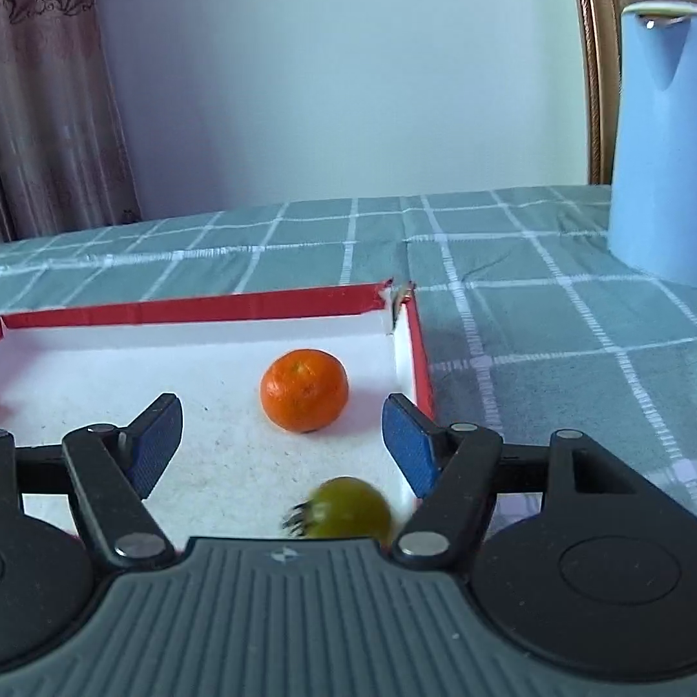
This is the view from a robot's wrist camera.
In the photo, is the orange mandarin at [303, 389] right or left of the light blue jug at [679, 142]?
left
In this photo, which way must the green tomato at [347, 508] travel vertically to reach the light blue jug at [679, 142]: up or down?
up
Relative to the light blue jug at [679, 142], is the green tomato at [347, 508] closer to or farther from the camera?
closer
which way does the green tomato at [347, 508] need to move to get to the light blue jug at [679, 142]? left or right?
right
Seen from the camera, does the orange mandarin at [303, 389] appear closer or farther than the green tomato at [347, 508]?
farther
